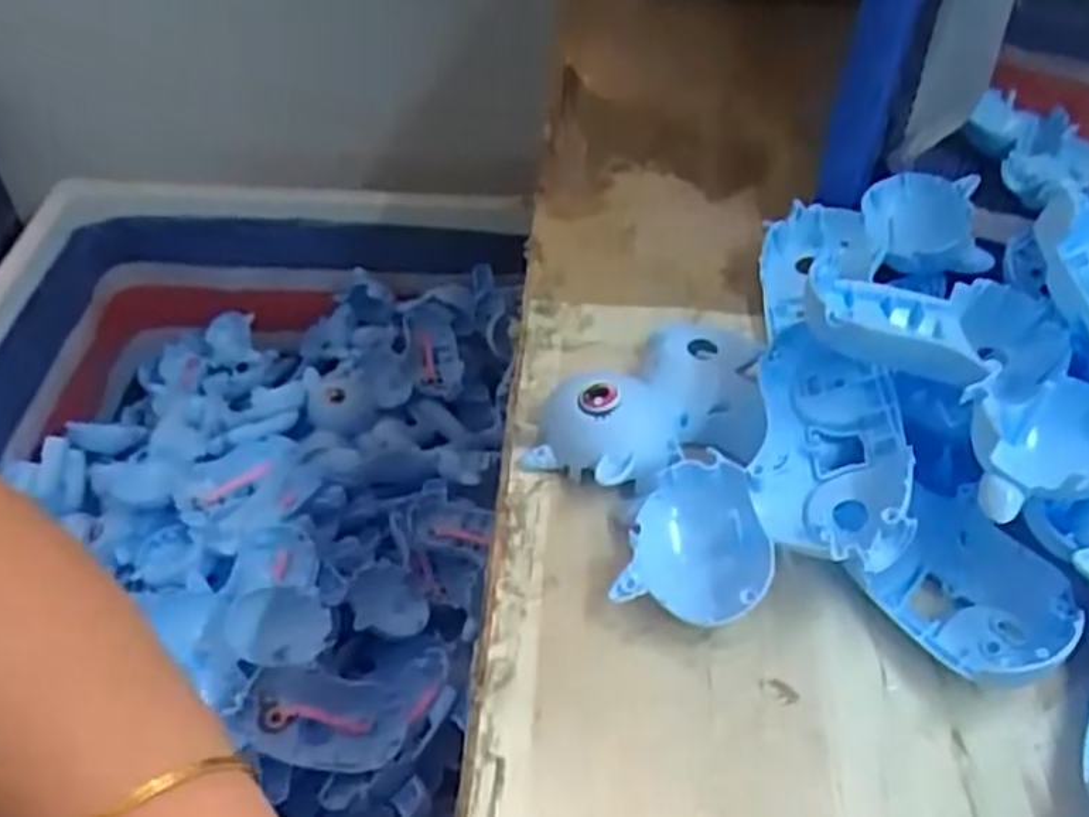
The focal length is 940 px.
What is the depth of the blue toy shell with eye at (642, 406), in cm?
45.9
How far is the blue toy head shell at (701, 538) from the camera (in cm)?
40.5
